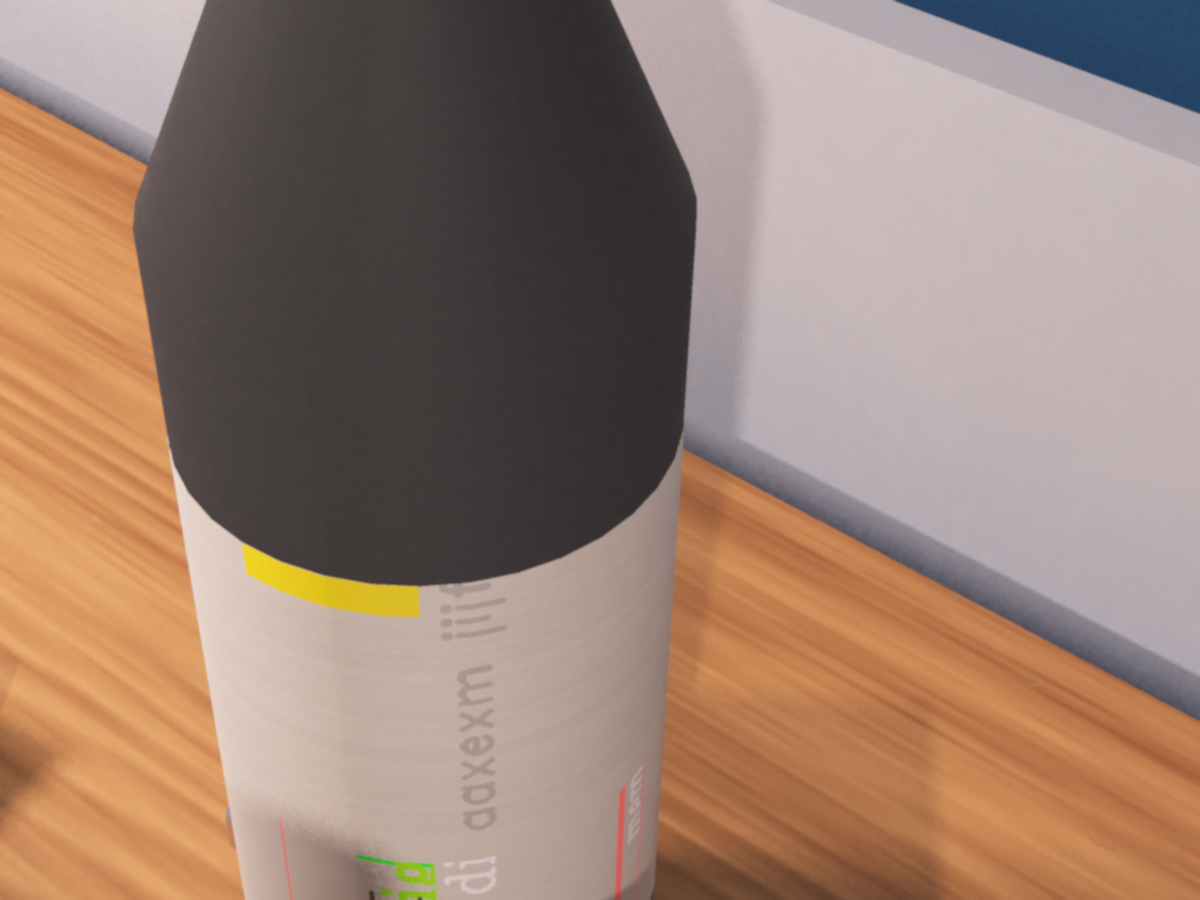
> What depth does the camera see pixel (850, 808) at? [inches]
16.4
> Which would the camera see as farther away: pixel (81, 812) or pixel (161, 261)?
pixel (81, 812)
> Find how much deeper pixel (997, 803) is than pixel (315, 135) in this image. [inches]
7.7
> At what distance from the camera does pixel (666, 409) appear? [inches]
10.3
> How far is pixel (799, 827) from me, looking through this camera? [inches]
16.2
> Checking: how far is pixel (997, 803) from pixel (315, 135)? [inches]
10.1
